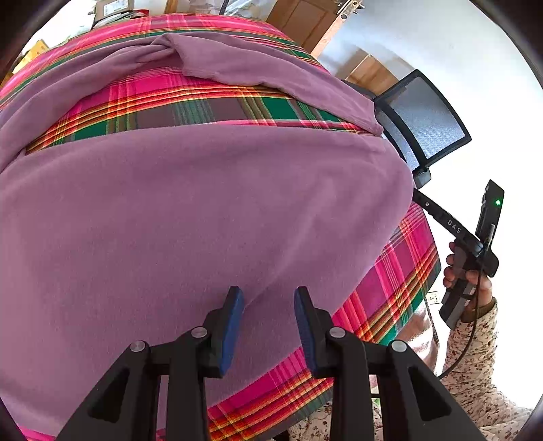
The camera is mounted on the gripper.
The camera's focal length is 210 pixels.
The z-distance from the camera to the garment at 204,210 is 13cm.
The straight-line distance between the spot at 126,193 and the garment at 204,210 is 6cm.
Comparing how far the spot at 245,311 and the spot at 357,129 are from the camera, the nearer is the spot at 245,311.
The spot at 126,193 is at a depth of 11cm.
The estimated distance from the spot at 357,129 to the spot at 224,387 is 35cm.
Of the spot at 341,76 and the spot at 224,387, the more remote from the camera is the spot at 341,76.
From the lens, the spot at 306,140 is about 18cm away.
The straight-line distance between the spot at 279,327 and the spot at 306,140 is 16cm.
